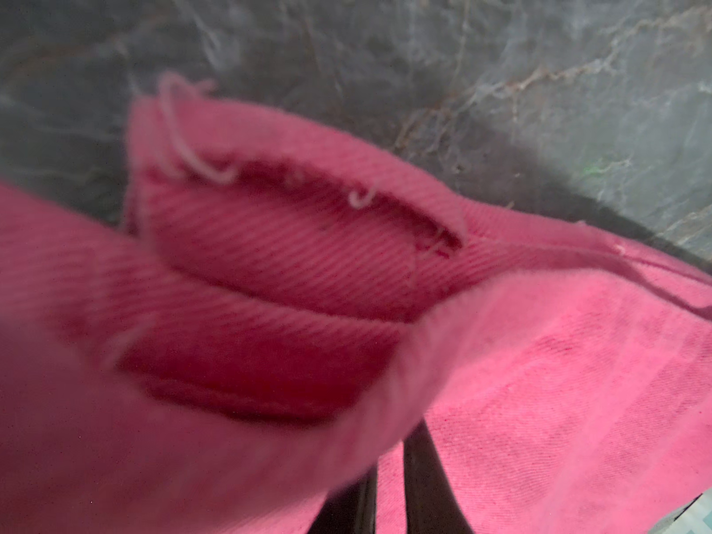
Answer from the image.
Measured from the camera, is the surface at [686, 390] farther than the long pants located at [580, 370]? yep
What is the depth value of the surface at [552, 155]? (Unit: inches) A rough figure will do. about 3 in
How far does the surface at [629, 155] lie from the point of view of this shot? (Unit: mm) about 85 mm
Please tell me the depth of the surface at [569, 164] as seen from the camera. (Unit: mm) about 81 mm
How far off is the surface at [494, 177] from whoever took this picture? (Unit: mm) about 76 mm
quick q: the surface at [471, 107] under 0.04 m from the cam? nope
